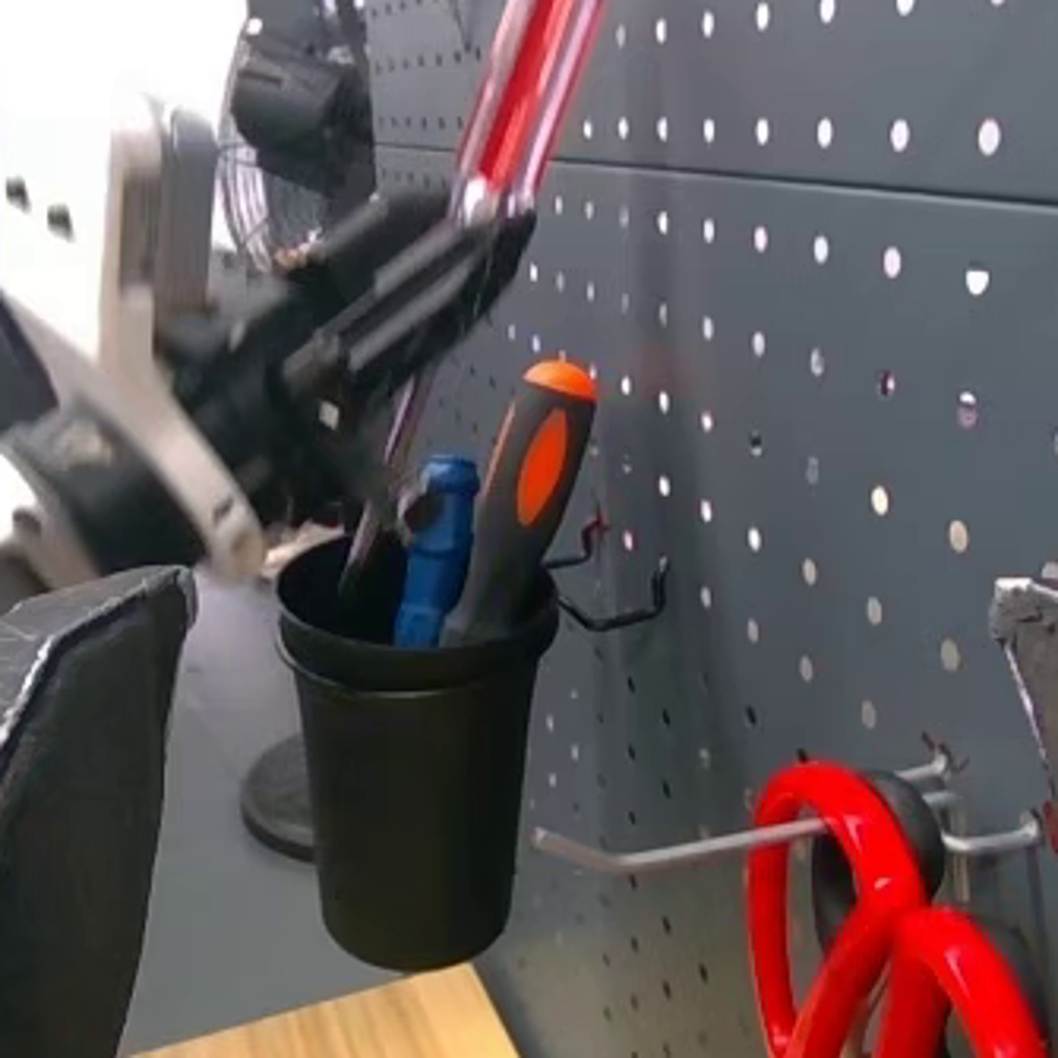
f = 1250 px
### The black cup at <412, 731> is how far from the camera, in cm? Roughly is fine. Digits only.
35

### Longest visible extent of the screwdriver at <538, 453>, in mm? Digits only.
82

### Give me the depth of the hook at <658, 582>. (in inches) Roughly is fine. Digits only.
14

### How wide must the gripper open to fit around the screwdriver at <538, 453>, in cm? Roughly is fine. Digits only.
2

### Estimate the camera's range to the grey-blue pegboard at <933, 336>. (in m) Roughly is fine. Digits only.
0.23

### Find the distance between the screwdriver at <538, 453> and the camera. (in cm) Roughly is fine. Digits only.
35

